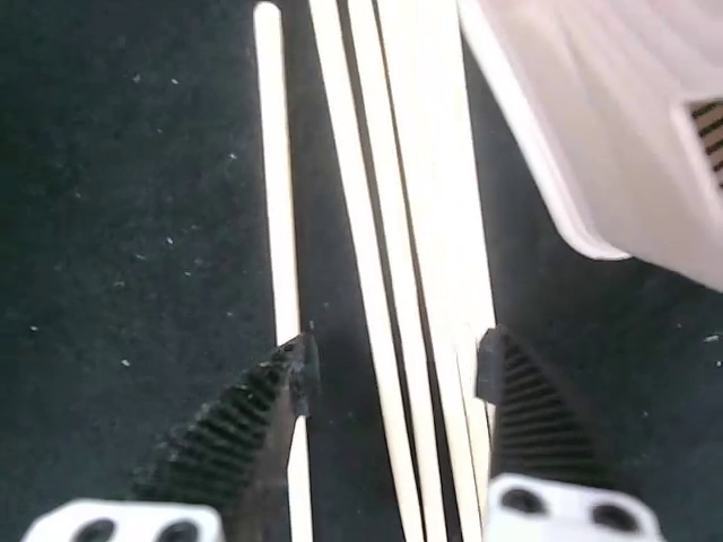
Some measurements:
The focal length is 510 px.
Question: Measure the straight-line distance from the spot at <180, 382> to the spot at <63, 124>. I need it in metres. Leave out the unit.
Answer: 0.071

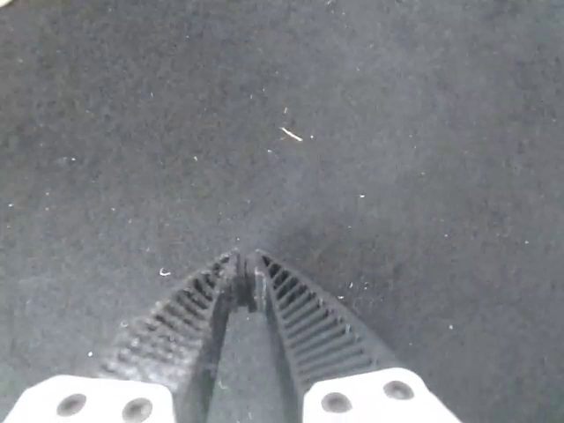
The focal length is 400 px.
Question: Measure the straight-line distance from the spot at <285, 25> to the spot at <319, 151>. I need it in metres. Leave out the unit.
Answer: 0.048

